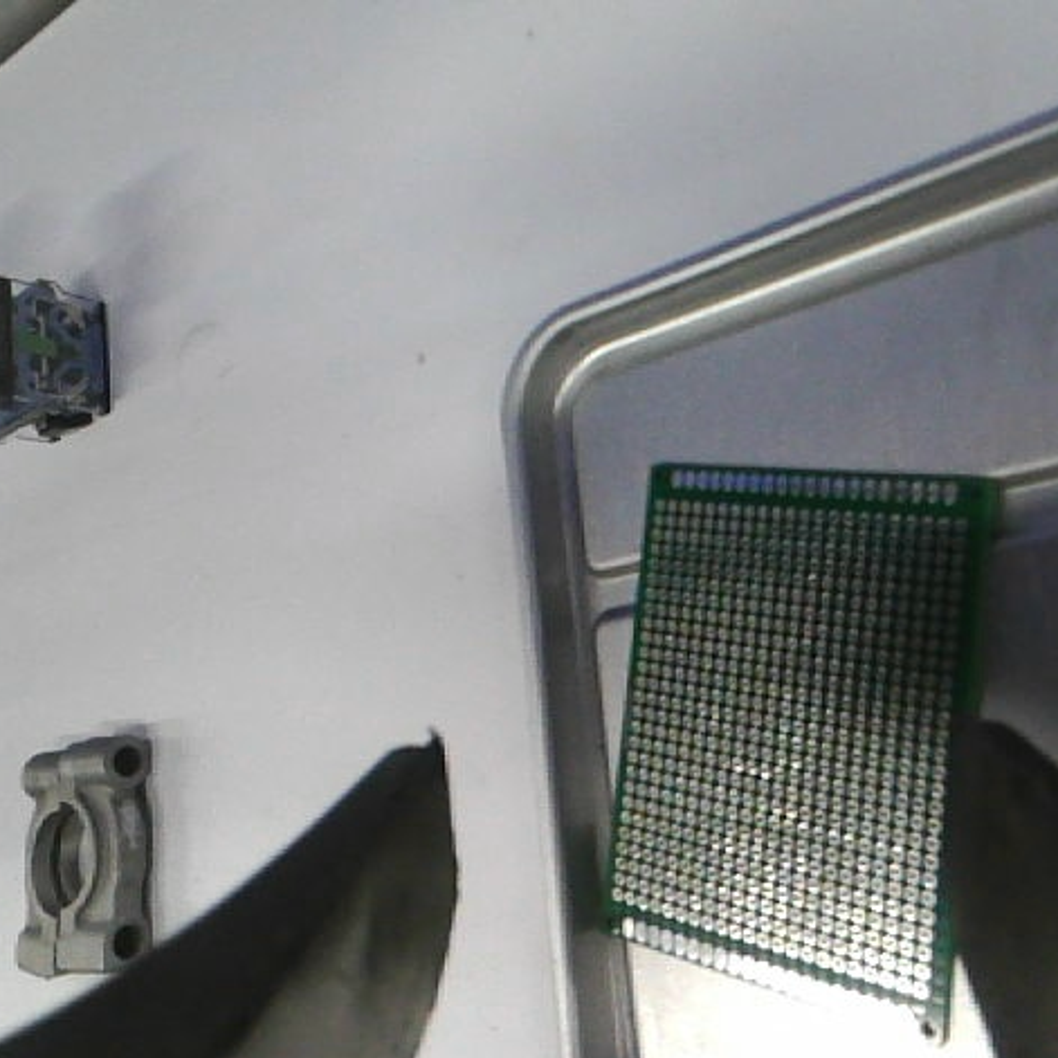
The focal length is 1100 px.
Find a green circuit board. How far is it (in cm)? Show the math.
Pixel: (805, 668)
Opposite edges: (774, 984), (825, 472)
Span in the image = sqrt((825 - 774)**2 + (984 - 472)**2) = 515 px
Real span ~ 7.9 cm
Depth = focal length * real span / span in the image = 1100 * 7.9 / 515 = 16.9 cm
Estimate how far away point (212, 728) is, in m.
0.257
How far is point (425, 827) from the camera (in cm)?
10.4
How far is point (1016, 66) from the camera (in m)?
0.167
